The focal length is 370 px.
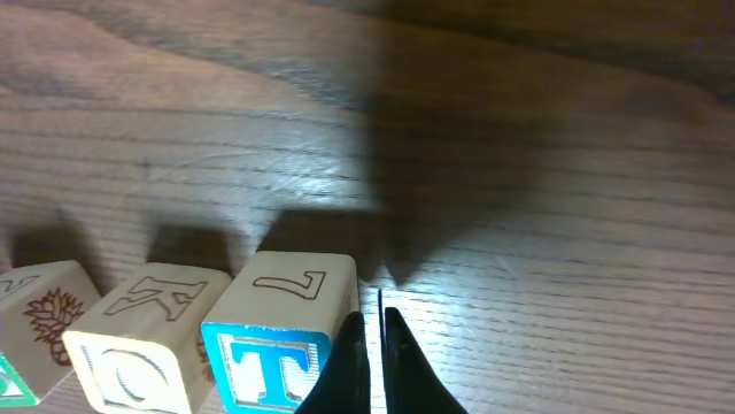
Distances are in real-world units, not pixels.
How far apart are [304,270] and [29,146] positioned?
3.39 inches

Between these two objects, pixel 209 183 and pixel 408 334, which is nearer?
pixel 408 334

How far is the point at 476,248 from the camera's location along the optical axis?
9.5 cm

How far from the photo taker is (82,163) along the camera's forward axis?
10.4 centimetres

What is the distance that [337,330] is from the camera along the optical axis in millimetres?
84

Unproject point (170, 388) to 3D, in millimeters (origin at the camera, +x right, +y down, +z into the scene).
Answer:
(-48, 45, 91)

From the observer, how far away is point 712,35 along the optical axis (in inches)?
2.76

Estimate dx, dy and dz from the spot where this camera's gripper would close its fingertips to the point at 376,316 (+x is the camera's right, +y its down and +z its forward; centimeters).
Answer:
(0.4, -0.2, 1.4)

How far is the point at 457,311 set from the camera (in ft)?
0.341

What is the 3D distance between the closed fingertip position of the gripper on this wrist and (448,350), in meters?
0.030

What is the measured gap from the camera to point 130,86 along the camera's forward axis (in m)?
0.092

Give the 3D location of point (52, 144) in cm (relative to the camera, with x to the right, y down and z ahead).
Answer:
(-8.7, -1.7, 10.2)

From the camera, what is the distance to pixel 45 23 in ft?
0.292

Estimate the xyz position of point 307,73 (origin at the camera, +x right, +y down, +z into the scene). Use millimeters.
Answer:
(-13, -30, 84)

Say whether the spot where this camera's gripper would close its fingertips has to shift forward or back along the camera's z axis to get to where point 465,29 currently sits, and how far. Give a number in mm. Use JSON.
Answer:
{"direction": "back", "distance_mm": 19}

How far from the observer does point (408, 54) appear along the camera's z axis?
8.0cm

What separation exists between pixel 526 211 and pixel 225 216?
79 millimetres

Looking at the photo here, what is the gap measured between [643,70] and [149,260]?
0.136m

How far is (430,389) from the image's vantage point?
0.059 metres

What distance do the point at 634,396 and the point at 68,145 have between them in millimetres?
175

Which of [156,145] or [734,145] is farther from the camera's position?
[156,145]

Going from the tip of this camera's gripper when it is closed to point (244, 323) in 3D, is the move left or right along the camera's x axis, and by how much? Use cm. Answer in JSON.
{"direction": "left", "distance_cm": 2.6}

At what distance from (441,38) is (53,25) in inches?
3.63

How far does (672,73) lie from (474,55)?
3.9 cm
